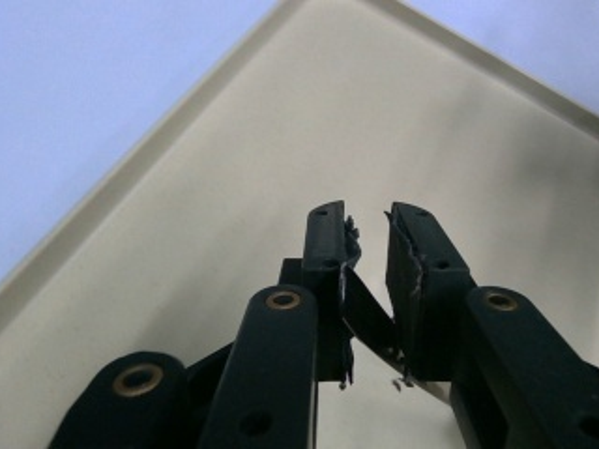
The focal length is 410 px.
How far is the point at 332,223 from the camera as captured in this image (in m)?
0.100

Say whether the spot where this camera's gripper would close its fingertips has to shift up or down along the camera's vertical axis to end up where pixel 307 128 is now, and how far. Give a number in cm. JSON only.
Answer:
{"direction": "up", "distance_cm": 6.1}

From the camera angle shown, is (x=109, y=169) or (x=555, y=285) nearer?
(x=109, y=169)

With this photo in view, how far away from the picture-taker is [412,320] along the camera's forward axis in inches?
3.19

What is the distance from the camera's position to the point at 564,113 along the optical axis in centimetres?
27.3

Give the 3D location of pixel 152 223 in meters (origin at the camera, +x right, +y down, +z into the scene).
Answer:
(-0.064, 0.000, 0.184)

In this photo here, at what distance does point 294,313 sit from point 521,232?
20.2 centimetres

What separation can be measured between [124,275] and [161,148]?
63 millimetres

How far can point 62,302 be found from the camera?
16.3cm

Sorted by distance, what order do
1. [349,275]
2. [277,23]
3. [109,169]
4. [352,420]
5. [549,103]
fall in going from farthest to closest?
[549,103] > [277,23] > [109,169] > [352,420] > [349,275]

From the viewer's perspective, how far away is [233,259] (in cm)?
18.5

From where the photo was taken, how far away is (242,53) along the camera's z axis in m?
0.230

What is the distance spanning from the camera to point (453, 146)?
0.243 m

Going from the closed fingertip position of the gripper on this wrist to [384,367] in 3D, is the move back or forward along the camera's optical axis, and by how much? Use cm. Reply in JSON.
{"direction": "forward", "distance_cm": 6.4}

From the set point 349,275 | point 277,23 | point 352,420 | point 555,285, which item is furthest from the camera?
point 277,23

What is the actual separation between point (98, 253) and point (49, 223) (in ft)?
0.082

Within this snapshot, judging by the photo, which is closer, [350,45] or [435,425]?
[435,425]

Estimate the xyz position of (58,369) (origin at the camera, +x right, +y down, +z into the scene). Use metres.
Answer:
(-0.087, 0.053, 0.153)

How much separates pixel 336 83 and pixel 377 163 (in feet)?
0.194

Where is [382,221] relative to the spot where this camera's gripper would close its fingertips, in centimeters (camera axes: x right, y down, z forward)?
(2.6, -0.9, 9.7)

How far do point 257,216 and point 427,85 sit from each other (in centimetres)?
15.1

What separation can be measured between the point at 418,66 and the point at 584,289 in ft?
0.564

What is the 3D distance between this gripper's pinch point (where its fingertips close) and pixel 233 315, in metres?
0.083

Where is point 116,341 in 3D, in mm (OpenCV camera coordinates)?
(-70, 45, 161)

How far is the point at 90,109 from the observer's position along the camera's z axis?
20.5cm

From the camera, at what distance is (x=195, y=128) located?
8.26 inches
